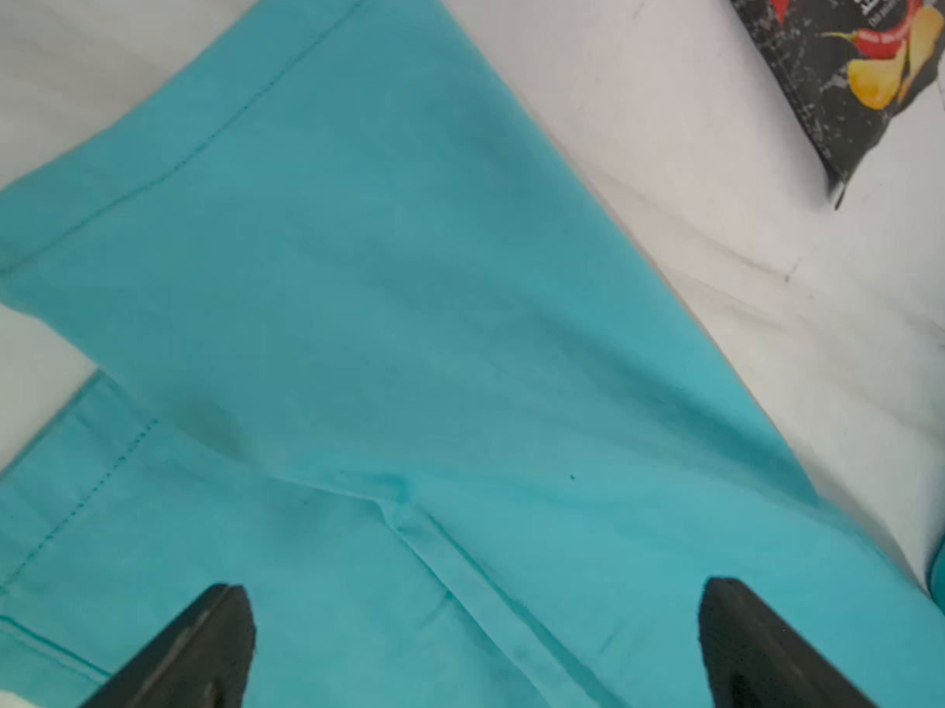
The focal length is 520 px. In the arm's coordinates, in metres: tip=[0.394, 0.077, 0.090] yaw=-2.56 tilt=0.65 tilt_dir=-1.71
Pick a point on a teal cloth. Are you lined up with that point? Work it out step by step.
Teal cloth: pixel (416, 418)
Where the gripper would land, going straight down: (348, 482)
Gap right in the picture ≈ 0.020 m
Gap up in the picture ≈ 0.016 m
Picture right, in the arm's axes = (cos(yaw), sin(yaw)) = (cos(-2.56), sin(-2.56)) = (-0.836, -0.549)
Picture up, in the arm's axes = (-sin(yaw), cos(yaw)) = (0.549, -0.836)
Move = gap right × picture right + gap up × picture up = 0.020 × (-0.836, -0.549) + 0.016 × (0.549, -0.836) = (-0.008, -0.024) m
Goal = tip + move = (0.394, 0.077) + (-0.008, -0.024) = (0.386, 0.053) m
Distance to move = √((-0.008)² + (-0.024)²) = 0.025 m
Lined up (within 0.02 m)? 0.025 ≥ 0.02, so no
